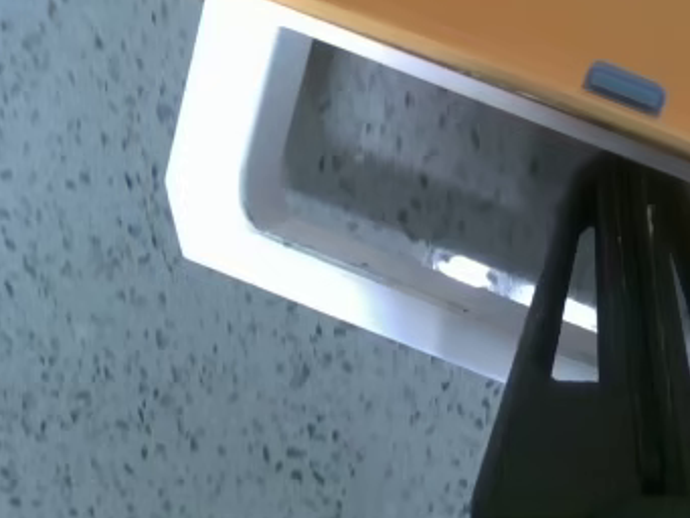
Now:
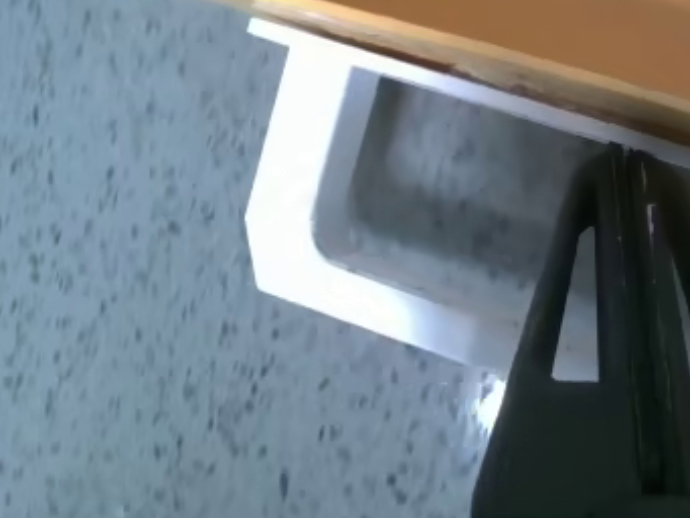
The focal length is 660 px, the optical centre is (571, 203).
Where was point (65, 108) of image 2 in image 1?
out of view
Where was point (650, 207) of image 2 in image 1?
on the gripper
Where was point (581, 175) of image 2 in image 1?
on the gripper
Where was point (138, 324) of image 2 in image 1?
[98, 30]
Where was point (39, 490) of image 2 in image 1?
out of view
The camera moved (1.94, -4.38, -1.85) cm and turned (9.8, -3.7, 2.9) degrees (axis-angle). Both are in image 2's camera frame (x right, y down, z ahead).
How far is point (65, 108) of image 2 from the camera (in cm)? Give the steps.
Same point in image 1: out of view, so can't triangulate
Depth by eye ≈ 19.3 cm
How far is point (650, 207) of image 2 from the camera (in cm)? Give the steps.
Same point in image 1: it moves with the camera, so can't triangulate
Depth by eye ≈ 11.1 cm
